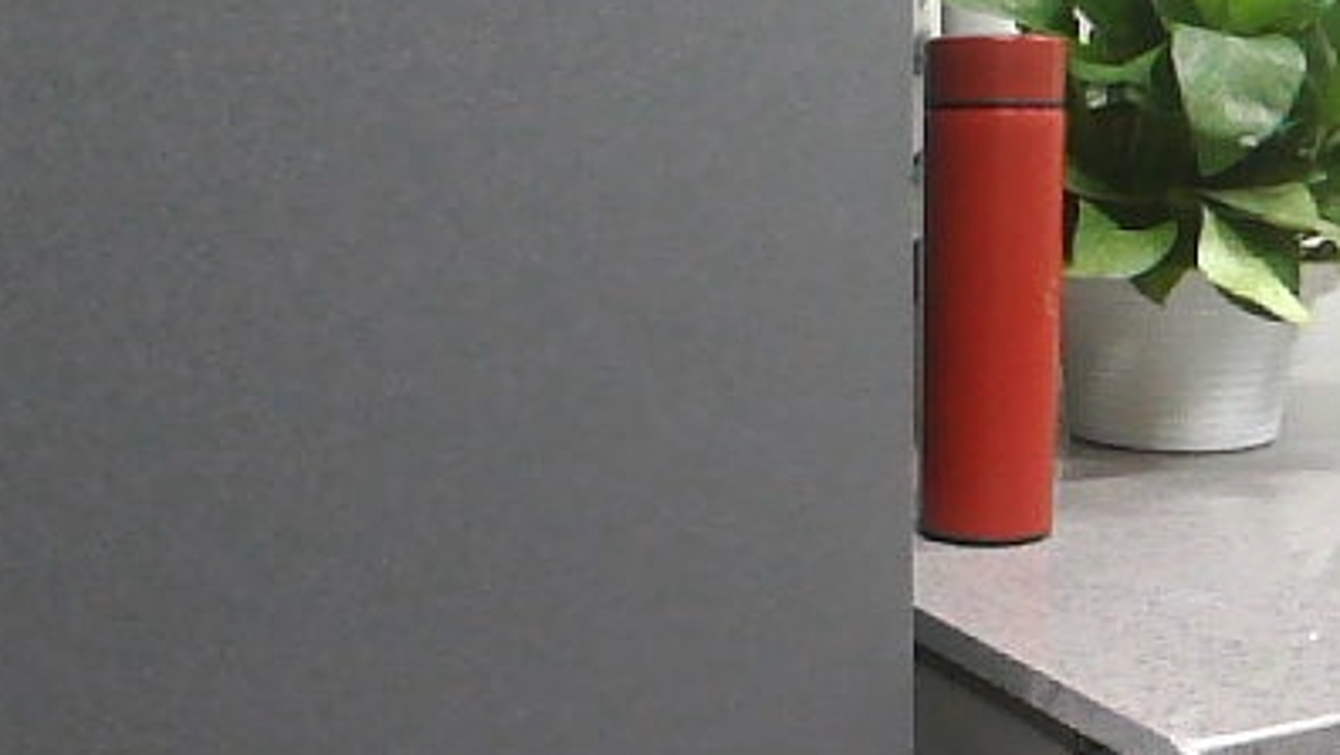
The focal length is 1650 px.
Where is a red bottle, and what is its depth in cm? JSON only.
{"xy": [989, 286], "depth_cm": 74.9}
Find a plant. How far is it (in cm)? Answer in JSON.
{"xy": [1226, 106], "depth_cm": 85.1}
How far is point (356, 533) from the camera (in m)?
0.367
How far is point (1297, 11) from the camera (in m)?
0.915
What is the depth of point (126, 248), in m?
0.328
